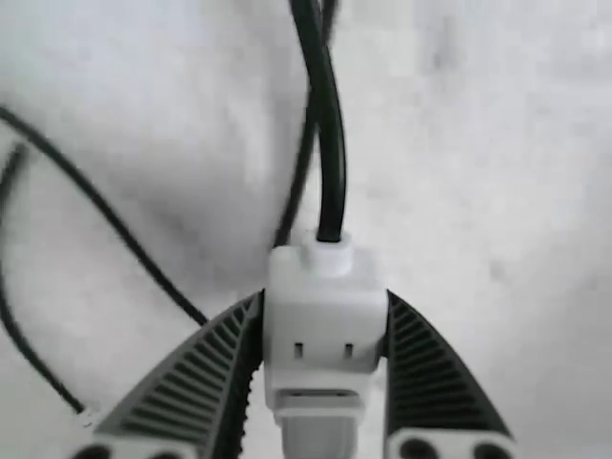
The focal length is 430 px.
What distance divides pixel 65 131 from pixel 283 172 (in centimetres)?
6.0

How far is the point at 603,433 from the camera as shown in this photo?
226mm

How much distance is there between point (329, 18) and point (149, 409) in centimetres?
9.3

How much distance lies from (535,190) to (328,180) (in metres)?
0.078

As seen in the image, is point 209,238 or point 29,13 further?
point 209,238

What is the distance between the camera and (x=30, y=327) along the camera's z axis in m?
0.164

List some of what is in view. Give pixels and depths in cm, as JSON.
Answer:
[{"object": "white plug", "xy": [320, 287], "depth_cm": 9.9}, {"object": "white table", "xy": [497, 143], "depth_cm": 12.5}]

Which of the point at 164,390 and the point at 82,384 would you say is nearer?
the point at 164,390

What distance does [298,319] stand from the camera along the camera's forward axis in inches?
3.93

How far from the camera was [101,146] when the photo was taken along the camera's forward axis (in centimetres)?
12.1

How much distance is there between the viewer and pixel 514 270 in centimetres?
15.6

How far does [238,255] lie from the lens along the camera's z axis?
0.482 ft

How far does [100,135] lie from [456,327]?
14.4 centimetres

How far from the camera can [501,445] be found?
71mm

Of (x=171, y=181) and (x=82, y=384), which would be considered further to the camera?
(x=82, y=384)

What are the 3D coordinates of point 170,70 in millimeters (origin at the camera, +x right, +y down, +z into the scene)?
(-34, -40, 108)

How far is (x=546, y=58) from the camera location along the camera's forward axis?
4.33 inches

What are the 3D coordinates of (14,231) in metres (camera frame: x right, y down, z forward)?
(-0.093, 0.000, 0.138)
